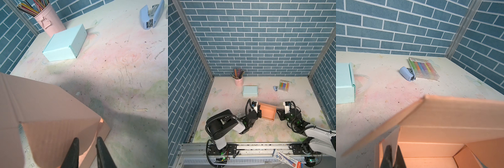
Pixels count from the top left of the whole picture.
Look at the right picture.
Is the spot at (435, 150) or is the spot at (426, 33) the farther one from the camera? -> The spot at (426, 33)
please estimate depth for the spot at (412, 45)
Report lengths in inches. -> ~24.5 inches
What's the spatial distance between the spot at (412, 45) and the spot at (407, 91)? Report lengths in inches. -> ~14.7 inches
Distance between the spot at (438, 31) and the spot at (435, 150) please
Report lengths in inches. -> ~24.9 inches
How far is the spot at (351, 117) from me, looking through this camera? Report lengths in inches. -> ~7.4 inches
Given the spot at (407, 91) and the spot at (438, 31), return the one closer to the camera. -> The spot at (407, 91)
